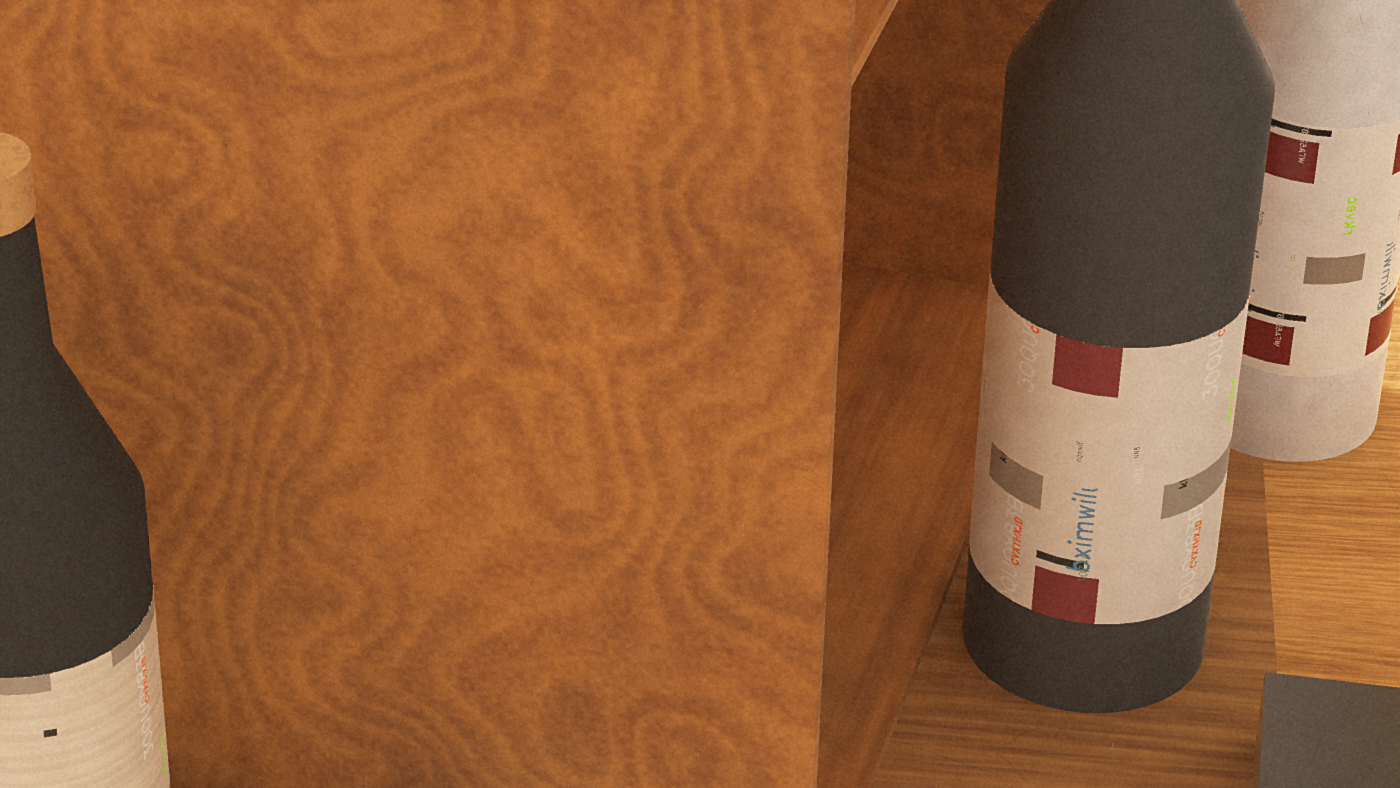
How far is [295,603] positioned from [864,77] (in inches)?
16.47

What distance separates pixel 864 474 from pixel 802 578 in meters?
0.30

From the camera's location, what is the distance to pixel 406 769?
1.15 meters

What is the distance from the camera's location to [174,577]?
3.702 feet

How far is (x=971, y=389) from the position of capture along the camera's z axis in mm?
1407

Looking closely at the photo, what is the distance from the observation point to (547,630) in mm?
1095

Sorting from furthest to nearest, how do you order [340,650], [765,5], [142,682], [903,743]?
[903,743] > [340,650] > [142,682] > [765,5]

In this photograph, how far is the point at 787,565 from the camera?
41.50 inches

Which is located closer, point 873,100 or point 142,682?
point 142,682

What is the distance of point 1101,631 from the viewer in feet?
4.03

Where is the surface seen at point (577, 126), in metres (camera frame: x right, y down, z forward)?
(-0.034, -0.075, 0.991)

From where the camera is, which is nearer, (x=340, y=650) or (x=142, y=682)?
(x=142, y=682)

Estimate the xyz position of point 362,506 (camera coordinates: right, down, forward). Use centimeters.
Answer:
(-10.4, 3.5, 108.9)

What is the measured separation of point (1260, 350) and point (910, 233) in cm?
17.7

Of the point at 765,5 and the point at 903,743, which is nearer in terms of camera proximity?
the point at 765,5

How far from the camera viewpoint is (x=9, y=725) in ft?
3.36

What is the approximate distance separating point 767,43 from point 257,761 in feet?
1.11

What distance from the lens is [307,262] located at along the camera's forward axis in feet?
3.43

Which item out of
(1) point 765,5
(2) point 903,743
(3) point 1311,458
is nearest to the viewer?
(1) point 765,5

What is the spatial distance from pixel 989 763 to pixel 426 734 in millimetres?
210

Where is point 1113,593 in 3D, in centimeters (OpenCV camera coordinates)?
(14.3, 6.9, 121.8)

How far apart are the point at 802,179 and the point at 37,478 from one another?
0.23 meters

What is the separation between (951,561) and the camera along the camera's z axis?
4.302ft
